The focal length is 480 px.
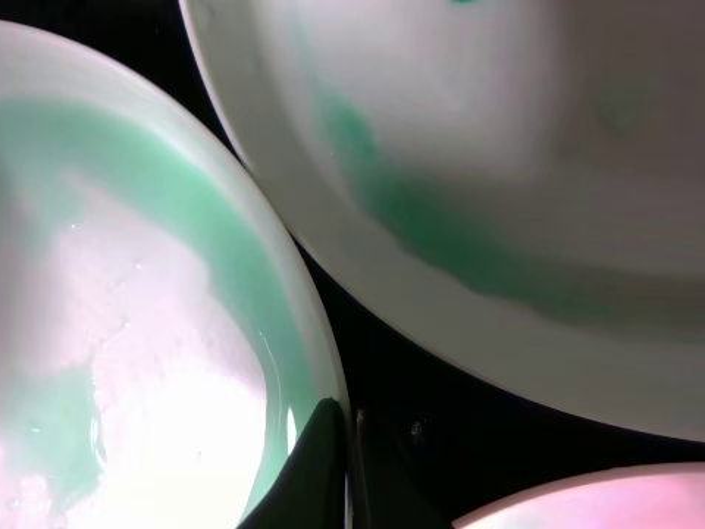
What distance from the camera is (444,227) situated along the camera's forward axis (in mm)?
101

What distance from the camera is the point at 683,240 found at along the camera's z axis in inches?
3.72

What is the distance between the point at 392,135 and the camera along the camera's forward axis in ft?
0.333

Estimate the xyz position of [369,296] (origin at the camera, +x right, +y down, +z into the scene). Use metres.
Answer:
(0.003, 0.007, 0.100)

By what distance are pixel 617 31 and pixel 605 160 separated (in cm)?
2.5

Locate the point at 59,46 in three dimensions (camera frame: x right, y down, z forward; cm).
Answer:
(-7.0, -5.2, 11.0)

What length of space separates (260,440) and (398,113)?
81 mm

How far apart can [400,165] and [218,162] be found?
4.1 cm

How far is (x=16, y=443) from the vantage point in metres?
0.125

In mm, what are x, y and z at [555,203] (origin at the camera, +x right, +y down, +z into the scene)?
(41, -12, 98)

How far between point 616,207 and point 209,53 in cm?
8.9

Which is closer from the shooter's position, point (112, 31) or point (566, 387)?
point (566, 387)

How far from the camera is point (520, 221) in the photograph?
0.327 ft

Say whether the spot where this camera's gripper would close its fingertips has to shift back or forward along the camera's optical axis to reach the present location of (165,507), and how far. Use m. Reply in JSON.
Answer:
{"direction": "forward", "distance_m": 0.023}

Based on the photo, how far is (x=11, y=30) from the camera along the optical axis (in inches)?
4.41

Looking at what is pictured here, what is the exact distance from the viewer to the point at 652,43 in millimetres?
93

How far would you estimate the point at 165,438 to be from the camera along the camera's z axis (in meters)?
0.117

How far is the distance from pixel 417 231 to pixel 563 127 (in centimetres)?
3.6

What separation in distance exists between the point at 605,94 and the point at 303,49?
62 millimetres

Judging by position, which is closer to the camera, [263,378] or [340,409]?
[340,409]

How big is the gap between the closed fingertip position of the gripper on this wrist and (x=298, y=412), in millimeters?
18

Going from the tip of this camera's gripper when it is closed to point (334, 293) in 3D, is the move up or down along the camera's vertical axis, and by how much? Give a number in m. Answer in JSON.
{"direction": "up", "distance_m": 0.028}

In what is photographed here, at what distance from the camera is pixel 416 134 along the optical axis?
10.1 centimetres

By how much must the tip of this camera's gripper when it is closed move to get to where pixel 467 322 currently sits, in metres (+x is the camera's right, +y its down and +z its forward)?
(0.027, -0.022, 0.005)
